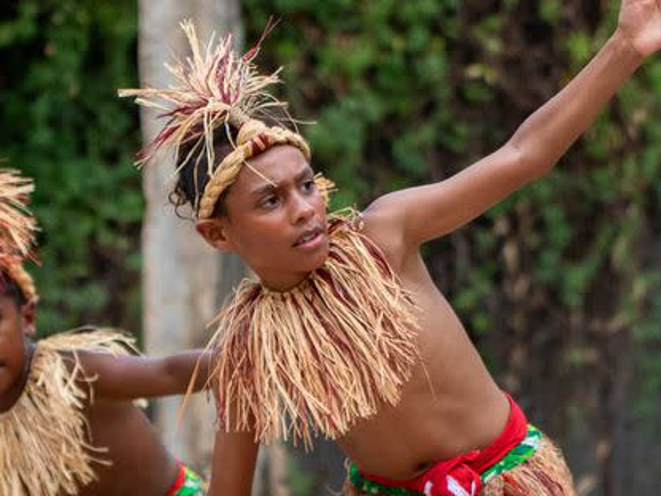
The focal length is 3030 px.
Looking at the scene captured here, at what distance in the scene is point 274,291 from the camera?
5.38 m

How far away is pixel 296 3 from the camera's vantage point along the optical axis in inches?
382

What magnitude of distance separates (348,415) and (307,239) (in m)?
0.32

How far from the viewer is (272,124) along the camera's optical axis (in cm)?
532

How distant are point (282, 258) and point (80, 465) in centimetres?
151

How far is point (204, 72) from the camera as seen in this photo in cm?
537

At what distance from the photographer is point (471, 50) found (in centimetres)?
1038

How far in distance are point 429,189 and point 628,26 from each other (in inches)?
17.9

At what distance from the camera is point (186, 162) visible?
211 inches

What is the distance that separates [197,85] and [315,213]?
0.38 m

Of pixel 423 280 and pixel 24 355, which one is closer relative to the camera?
pixel 423 280

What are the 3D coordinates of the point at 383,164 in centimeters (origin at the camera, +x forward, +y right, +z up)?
(1036, 18, 29)

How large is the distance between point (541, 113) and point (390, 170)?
5048 mm

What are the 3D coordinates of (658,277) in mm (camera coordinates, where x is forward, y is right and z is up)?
(10965, 1185, -106)

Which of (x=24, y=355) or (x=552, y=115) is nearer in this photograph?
(x=552, y=115)

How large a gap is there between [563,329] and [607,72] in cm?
562

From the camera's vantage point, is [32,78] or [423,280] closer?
[423,280]

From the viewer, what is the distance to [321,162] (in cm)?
1011

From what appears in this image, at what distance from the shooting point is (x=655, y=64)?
1049 cm

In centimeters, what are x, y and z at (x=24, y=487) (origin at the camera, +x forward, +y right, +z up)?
(676, -68, -54)

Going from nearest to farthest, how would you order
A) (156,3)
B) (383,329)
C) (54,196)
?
(383,329), (156,3), (54,196)

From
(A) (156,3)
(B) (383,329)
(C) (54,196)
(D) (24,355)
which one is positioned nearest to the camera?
(B) (383,329)

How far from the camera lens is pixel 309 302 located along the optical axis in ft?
17.4
